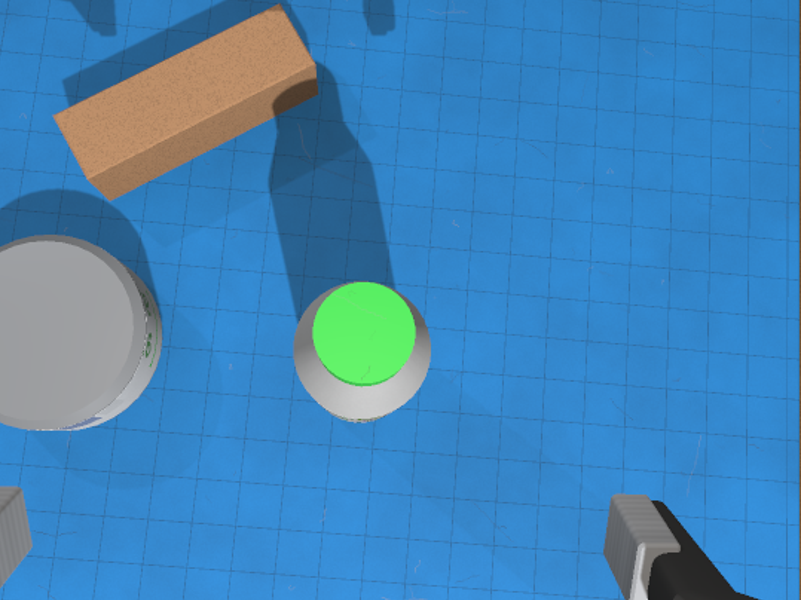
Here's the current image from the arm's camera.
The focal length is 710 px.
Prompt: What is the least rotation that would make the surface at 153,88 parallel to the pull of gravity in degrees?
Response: 90 deg

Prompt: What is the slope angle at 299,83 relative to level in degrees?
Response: 90 deg

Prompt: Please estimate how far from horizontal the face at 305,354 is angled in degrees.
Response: 67 deg

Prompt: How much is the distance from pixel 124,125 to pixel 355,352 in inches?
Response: 7.3 inches

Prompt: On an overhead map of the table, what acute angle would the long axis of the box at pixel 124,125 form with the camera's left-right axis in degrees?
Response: 30 deg

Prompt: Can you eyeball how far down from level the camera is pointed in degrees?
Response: 78 deg

